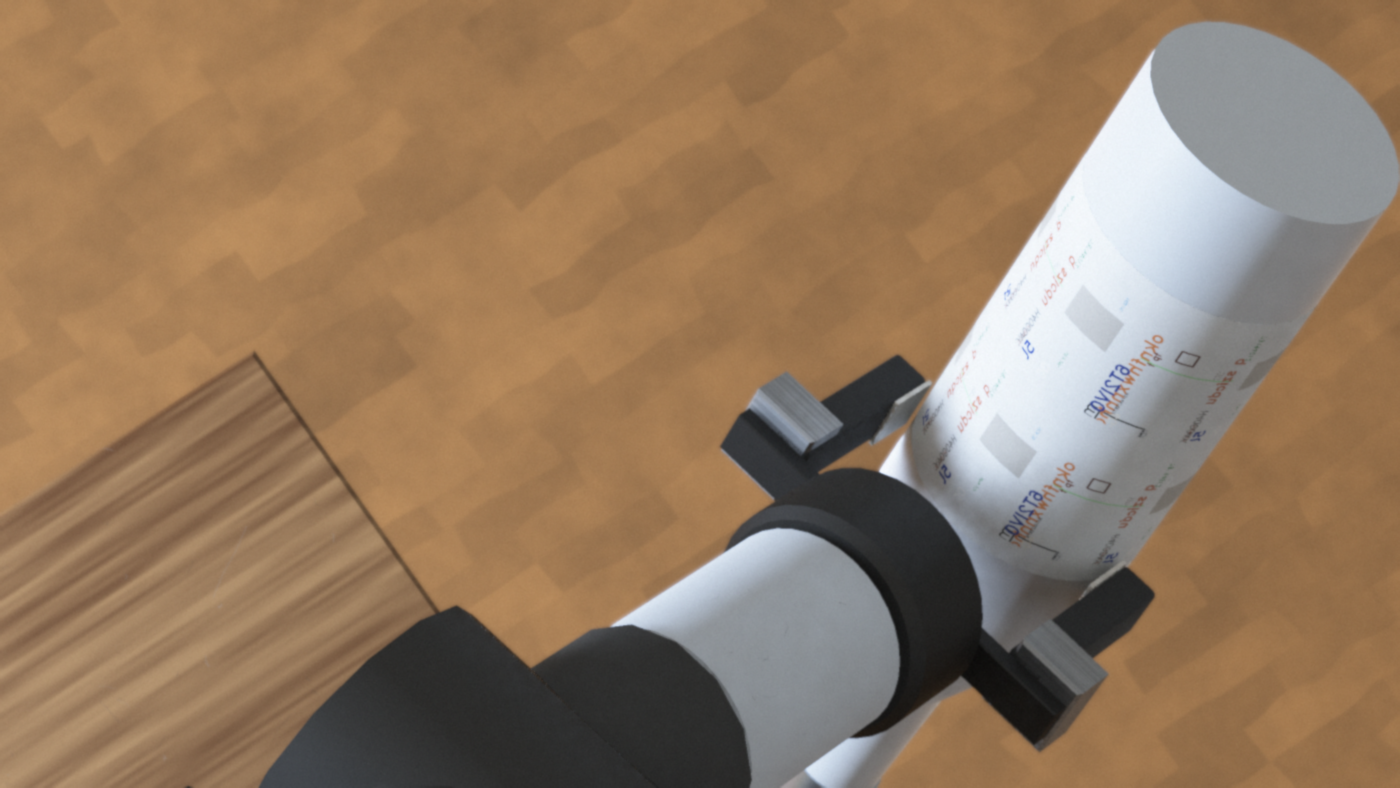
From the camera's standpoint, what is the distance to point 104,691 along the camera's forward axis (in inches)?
61.42

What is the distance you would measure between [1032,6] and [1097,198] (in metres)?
1.448

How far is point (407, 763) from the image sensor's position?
109.7cm

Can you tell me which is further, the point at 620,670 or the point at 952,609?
the point at 952,609

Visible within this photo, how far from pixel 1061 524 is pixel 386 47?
56.28 inches

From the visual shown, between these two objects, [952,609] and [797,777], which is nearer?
[952,609]

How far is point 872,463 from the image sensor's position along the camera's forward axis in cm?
256.2

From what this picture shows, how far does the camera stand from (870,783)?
1392 mm

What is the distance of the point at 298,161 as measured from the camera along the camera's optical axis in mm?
2629

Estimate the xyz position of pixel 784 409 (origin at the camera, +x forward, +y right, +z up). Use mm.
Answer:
(1272, 24, -4)

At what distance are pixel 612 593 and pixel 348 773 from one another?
4.722 ft

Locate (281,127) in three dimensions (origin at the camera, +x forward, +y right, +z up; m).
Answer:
(2.636, -0.244, 0.156)

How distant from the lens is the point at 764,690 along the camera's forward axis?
3.846ft

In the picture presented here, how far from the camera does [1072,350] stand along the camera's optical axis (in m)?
1.240

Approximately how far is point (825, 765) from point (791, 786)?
1.7cm

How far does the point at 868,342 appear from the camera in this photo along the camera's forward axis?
101.87 inches

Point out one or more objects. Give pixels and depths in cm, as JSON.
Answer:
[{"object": "bottle", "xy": [1136, 327], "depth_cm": 122.5}]

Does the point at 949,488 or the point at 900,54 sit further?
the point at 900,54
